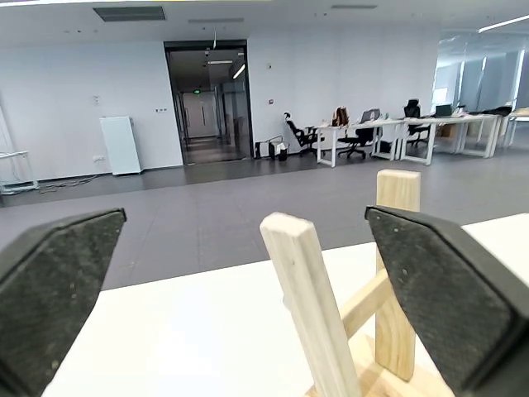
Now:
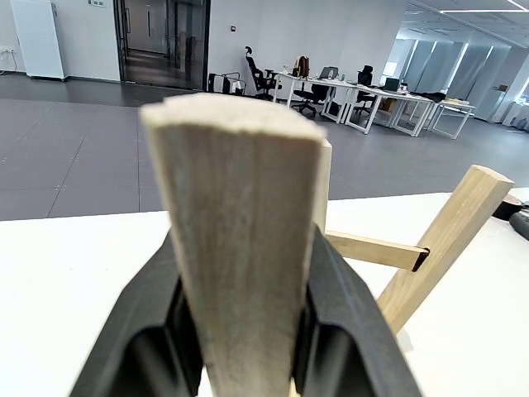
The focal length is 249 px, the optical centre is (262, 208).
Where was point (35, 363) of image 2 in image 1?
out of view
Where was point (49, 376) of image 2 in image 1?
out of view
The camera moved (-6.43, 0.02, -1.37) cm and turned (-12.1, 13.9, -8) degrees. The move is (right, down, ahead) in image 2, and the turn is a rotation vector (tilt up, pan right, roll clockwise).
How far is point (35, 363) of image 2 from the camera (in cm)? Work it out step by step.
In image 1: out of view, so can't triangulate
Estimated depth ≈ 24.4 cm
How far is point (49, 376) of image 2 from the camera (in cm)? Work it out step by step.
In image 1: out of view, so can't triangulate
Estimated depth ≈ 23.8 cm
